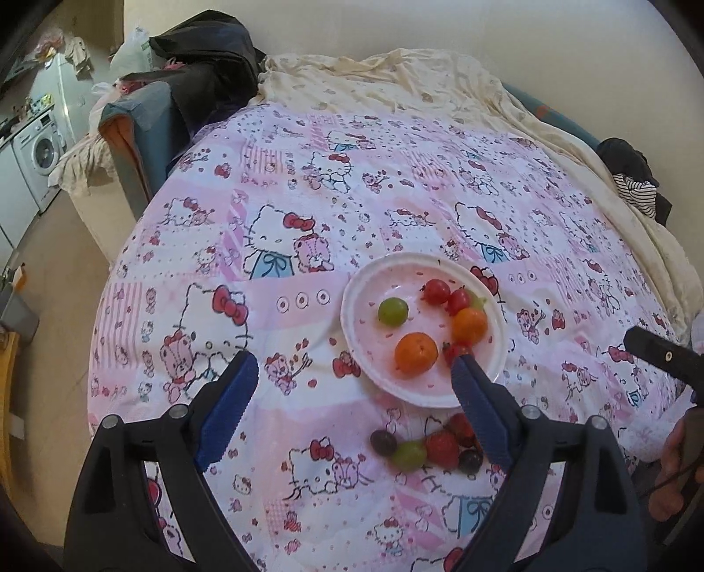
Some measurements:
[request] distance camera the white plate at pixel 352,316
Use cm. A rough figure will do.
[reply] About 28 centimetres
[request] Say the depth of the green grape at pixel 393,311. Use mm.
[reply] About 290 millimetres
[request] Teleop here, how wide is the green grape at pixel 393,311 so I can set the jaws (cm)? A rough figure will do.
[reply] About 3 centimetres
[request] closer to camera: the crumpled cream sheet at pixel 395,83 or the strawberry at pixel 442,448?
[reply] The strawberry
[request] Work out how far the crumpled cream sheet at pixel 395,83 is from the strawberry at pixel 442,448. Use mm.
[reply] About 1381 millimetres
